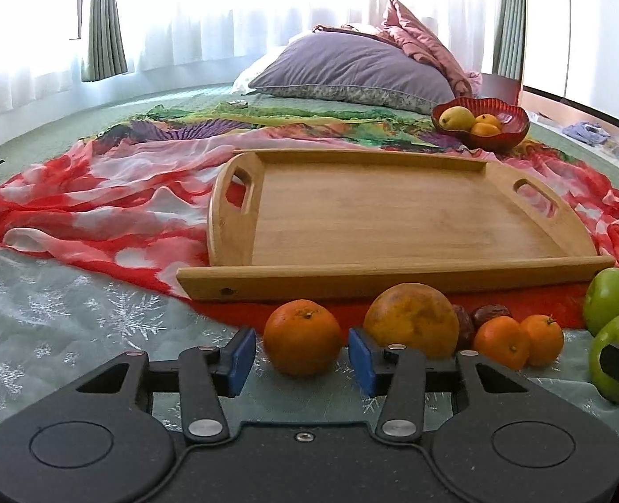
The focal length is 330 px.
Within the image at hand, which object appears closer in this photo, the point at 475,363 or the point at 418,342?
the point at 475,363

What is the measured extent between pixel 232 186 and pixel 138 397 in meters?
0.291

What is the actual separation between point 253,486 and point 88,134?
97.2 cm

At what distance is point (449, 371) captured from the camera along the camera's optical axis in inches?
3.47

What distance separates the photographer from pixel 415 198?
32.6 cm

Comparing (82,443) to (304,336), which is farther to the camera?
(304,336)

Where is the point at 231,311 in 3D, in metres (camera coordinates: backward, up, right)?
(-0.195, -0.037, -0.047)

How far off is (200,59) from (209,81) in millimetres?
133

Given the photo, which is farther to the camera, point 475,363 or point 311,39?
point 311,39

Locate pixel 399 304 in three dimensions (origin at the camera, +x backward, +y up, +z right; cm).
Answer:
(-15.6, -2.6, 4.4)

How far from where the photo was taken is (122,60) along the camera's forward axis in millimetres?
1269

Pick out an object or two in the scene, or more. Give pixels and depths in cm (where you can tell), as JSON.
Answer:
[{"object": "red-and-white scarf", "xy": [98, 207], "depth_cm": 29.6}, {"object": "wooden tray", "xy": [394, 277]}, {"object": "red bowl", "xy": [514, 126], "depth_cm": 54.8}, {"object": "small orange", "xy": [301, 336], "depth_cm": 15.3}]

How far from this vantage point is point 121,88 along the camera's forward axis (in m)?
1.446

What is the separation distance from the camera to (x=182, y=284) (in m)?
0.192

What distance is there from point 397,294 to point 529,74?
1859 millimetres

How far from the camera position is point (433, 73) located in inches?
34.91

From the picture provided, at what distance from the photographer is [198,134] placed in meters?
0.556

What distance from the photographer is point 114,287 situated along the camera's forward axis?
0.682 ft
